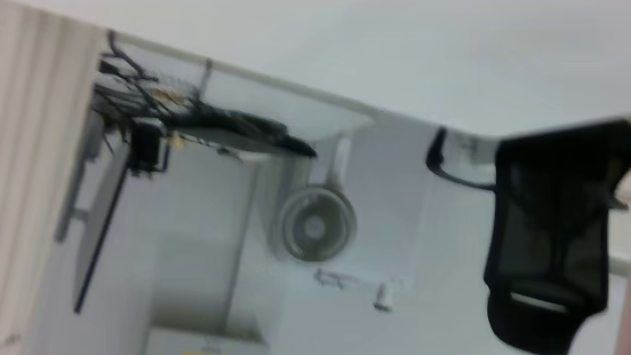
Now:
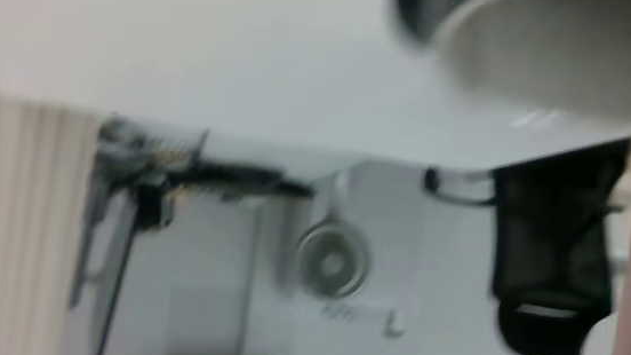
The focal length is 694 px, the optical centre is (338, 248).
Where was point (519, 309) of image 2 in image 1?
[512, 298]
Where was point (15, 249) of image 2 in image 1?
[0, 170]
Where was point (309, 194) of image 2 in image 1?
[308, 154]
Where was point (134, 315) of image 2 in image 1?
[122, 260]
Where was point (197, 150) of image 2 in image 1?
[197, 95]
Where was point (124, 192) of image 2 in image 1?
[118, 132]
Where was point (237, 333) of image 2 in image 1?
[224, 290]
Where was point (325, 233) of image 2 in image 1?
[323, 197]
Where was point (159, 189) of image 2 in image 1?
[158, 131]
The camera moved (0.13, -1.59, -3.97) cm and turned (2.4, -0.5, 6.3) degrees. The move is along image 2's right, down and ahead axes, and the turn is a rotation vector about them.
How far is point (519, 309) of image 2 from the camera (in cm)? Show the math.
In image 1: (512, 298)
Lens distortion: small
With the camera's turn undone = (512, 298) rotated by (-2.4, 0.5, -6.3) degrees = (525, 308)
Parallax in x = 525 - 519 = 6 px, too small to triangulate
Depth by eye: about 271.9 cm
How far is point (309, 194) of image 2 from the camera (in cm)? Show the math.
In image 1: (308, 154)
Lens distortion: small
With the camera's turn undone = (308, 154) rotated by (-2.4, 0.5, -6.3) degrees = (306, 187)
Parallax in y = 187 - 194 = -7 px, too small to triangulate
Depth by eye: about 186.1 cm
